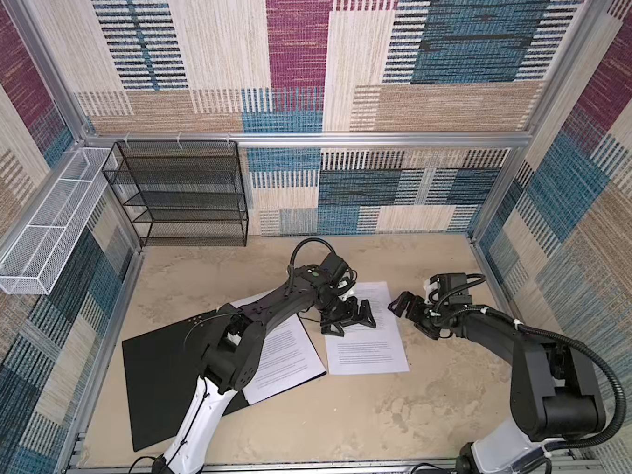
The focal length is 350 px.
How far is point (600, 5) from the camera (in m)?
0.732
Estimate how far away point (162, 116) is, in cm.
92.5
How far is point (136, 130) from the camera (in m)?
0.951
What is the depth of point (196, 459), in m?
0.652
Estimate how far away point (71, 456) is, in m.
0.828
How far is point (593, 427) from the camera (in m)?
0.468
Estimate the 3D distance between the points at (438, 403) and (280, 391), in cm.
39.3
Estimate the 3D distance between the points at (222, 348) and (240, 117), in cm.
63.0
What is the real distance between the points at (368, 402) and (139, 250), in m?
0.909
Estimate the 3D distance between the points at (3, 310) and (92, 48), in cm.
59.9
